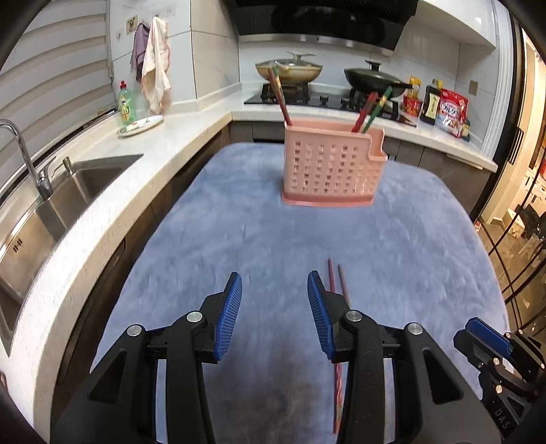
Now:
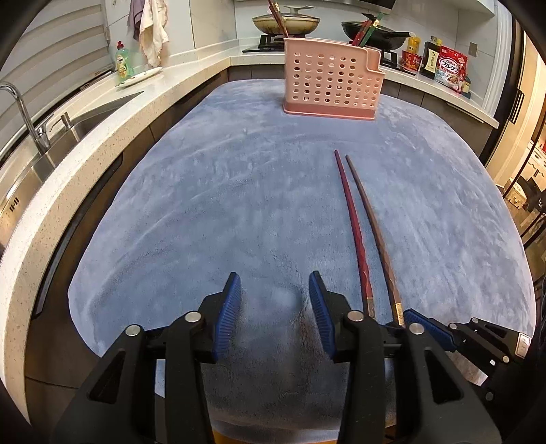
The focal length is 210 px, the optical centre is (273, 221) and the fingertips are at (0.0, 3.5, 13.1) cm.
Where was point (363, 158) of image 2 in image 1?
[355, 263]
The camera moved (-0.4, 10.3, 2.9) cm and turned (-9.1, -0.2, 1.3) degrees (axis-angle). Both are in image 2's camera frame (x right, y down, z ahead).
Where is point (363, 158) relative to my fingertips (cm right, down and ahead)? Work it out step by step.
In image 1: (355, 263)
Lens distortion: too large to triangulate
Depth by eye ≈ 27.0 cm
Right of the camera ≈ 12.8 cm
Down from the camera ≈ -9.0 cm
Offset = (right, down, depth) − fingertips = (12.8, -9.0, 27.0) − (0.0, 3.5, 13.1) = (12.8, -12.5, 13.9) cm
Would closing now pinch that exact spot? no
